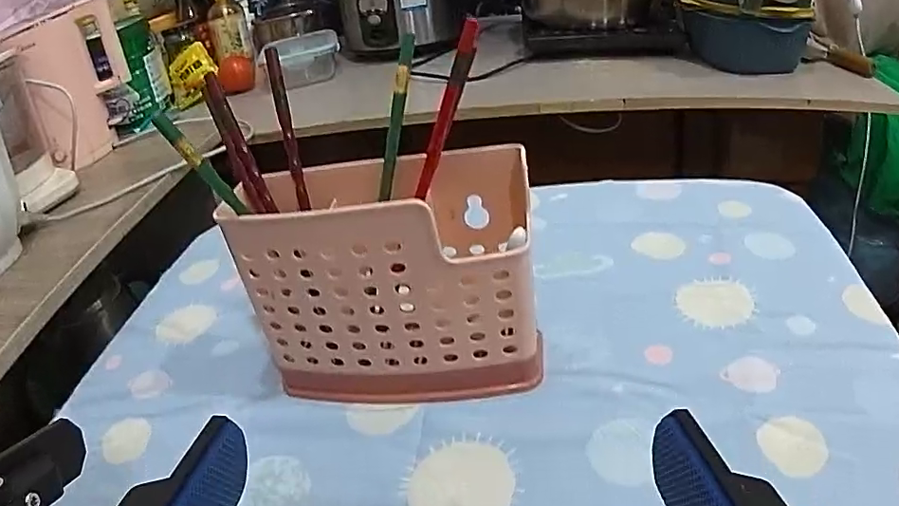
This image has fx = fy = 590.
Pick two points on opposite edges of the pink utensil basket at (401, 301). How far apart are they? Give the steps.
Actual size: about 16.1 cm
Opposite edges: (367, 161), (394, 402)
Apparent size = sqrt((394 - 367)^2 + (402 - 161)^2) = 243 px
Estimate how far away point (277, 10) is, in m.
1.18
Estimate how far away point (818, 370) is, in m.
0.34
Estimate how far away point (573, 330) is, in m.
0.42
